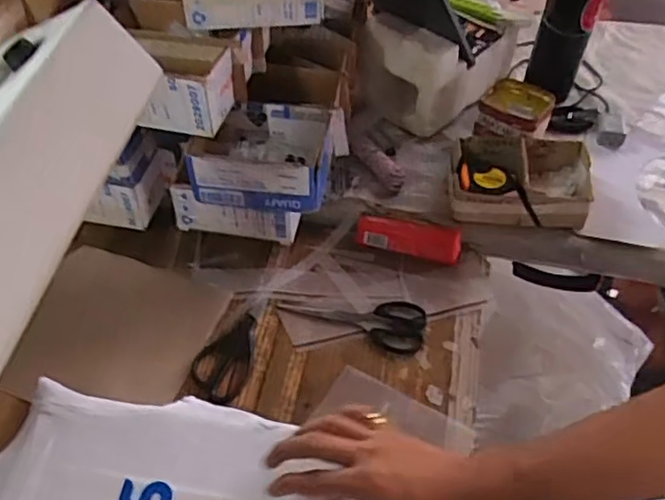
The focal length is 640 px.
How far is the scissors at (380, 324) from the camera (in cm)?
77.6
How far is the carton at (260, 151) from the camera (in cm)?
75.2
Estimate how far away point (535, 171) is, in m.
0.816
